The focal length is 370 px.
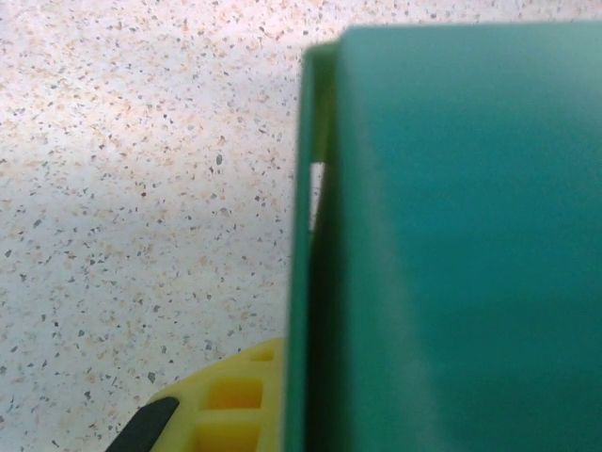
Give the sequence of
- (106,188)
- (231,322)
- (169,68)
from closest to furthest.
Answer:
(231,322) < (106,188) < (169,68)

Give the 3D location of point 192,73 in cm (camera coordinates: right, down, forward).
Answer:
(-6.1, -8.5, 20.4)

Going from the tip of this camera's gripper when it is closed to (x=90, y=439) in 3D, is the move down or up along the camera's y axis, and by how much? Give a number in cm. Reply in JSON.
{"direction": "down", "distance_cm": 5.4}

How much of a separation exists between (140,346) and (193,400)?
114 mm

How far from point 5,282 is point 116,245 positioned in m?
0.054

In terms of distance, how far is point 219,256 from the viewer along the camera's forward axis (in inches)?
6.72

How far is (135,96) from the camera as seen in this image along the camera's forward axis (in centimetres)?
20.1

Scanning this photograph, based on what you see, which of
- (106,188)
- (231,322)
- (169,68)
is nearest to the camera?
(231,322)

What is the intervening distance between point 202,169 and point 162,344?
8.5cm

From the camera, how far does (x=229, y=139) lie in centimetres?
19.0

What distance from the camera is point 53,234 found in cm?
17.8

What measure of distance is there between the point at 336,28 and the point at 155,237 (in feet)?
0.502

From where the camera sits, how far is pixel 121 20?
0.218 meters

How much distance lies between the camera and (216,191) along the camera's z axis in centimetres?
18.1

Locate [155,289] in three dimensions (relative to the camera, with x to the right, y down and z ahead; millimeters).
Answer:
(-67, 29, 167)

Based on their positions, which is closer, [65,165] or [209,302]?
[209,302]

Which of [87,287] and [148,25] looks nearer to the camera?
[87,287]

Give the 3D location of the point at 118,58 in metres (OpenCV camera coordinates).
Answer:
(-0.105, -0.096, 0.210)

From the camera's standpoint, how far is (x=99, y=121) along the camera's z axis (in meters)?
0.197

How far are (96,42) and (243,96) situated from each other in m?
0.099

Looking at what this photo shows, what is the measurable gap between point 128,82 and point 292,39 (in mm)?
96

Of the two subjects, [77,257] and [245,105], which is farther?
[245,105]

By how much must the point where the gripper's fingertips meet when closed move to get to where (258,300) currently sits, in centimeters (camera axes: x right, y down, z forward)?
(-2.0, -0.1, 7.1)

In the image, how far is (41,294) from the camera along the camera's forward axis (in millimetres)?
169

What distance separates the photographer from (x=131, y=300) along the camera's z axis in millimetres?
166

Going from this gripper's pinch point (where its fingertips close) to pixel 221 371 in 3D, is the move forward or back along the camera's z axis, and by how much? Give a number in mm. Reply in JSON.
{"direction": "back", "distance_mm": 21}

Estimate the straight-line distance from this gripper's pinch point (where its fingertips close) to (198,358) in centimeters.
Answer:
8.2
